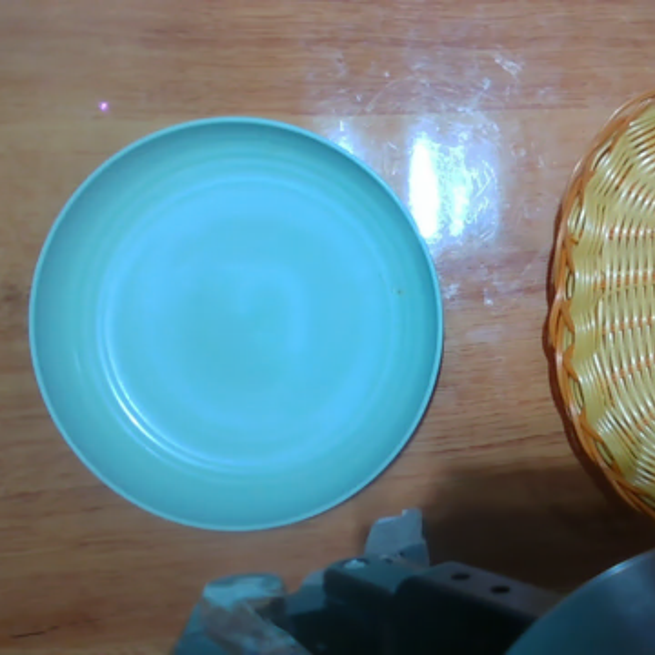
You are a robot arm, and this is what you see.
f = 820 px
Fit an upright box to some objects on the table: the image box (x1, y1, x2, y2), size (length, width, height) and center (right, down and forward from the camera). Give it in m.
turquoise plate: [29, 118, 442, 529]; [0.194, 0.192, 0.024]; [-0.040, -0.002, 0.421] m

